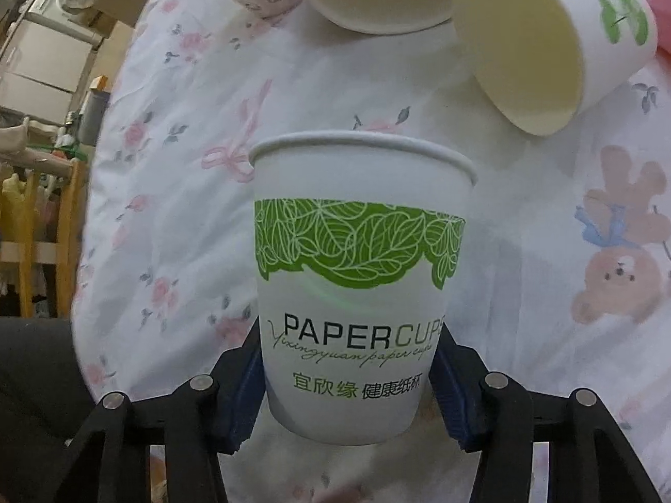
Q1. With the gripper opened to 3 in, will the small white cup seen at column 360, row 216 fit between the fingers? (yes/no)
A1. Yes

